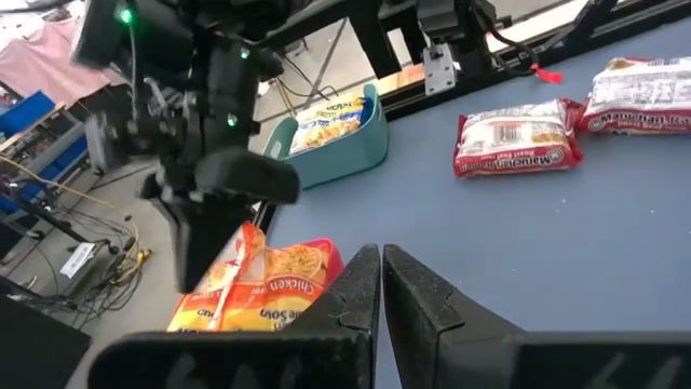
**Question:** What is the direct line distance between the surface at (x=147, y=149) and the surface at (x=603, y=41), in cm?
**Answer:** 57.8

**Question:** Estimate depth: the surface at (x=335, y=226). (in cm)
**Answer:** 49.3

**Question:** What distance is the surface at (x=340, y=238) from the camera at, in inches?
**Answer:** 18.5

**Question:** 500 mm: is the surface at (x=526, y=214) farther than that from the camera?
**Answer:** No.

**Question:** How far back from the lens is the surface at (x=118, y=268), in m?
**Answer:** 2.599

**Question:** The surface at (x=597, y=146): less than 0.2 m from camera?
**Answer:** No.

